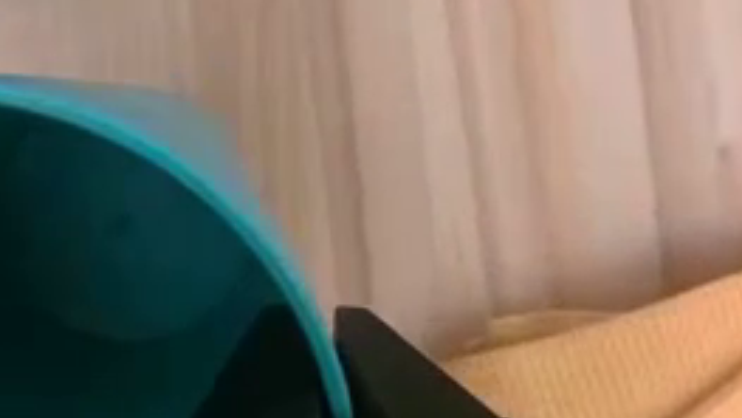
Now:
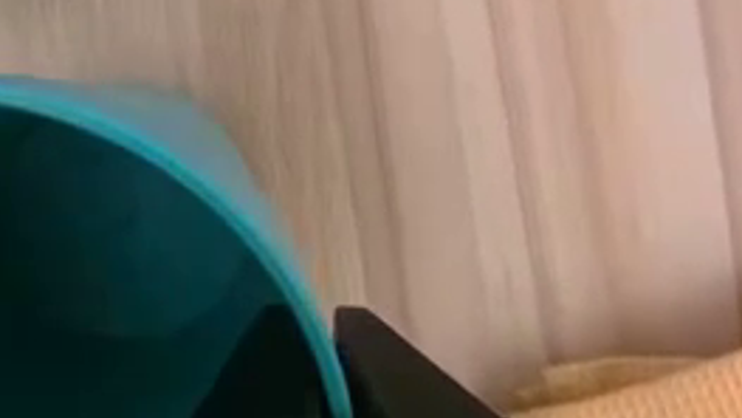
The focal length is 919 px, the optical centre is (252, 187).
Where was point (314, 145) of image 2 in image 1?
[286, 113]
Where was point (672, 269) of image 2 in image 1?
[604, 235]
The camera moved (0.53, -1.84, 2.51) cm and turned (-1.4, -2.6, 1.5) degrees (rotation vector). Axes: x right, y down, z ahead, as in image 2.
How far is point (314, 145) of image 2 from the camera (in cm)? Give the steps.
Same point in image 1: (286, 113)
Lens distortion: small
Without the rotation = (286, 113) rotated by (1.4, 2.6, -1.5) degrees = (326, 89)
Disparity in y = 89 - 145 = -56 px
Pixels from centre = 89 - 187 = -98 px
Depth = (focal length * move down - pixels from centre * move ahead) / disparity = (919 * (-1.84) - (-98) * 2.51) / (-56) = (-1690.96 - (-245.98)) / (-56) = -1444.98 / (-56) = 25.8 cm
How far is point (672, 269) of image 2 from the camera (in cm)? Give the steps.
Same point in image 1: (604, 235)
Lens distortion: small
Without the rotation = (604, 235) rotated by (1.4, 2.6, -1.5) degrees = (653, 203)
Disparity in y = 203 - 269 = -66 px
Pixels from centre = 203 - 187 = 16 px
Depth = (focal length * move down - pixels from centre * move ahead) / disparity = (919 * (-1.84) - 16 * 2.51) / (-66) = (-1690.96 - 40.16) / (-66) = -1731.12 / (-66) = 26.2 cm
